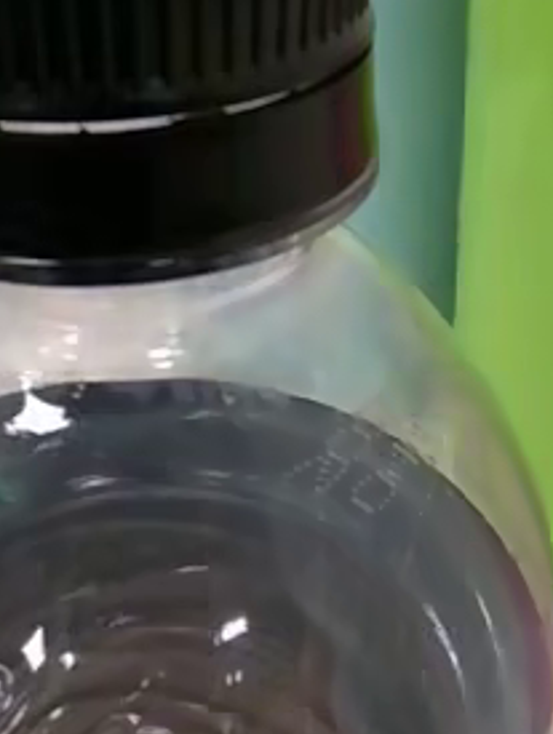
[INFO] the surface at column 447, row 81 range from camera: 15.8 inches
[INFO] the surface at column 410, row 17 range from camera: 15.2 inches
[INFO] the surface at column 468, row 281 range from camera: 14.7 inches
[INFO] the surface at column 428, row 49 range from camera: 15.5 inches
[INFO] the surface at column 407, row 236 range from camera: 17.0 inches
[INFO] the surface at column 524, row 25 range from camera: 12.0 inches
